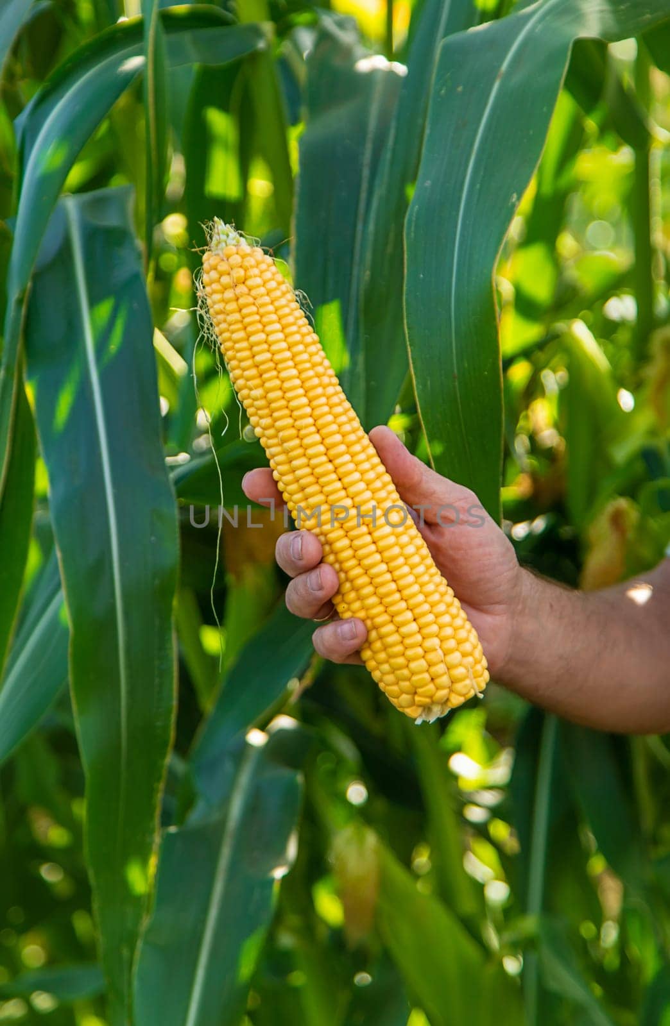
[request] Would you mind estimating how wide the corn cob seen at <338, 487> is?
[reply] 4.0cm
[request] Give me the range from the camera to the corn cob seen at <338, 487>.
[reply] 51.7cm
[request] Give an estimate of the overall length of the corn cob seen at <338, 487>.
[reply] 20.5cm
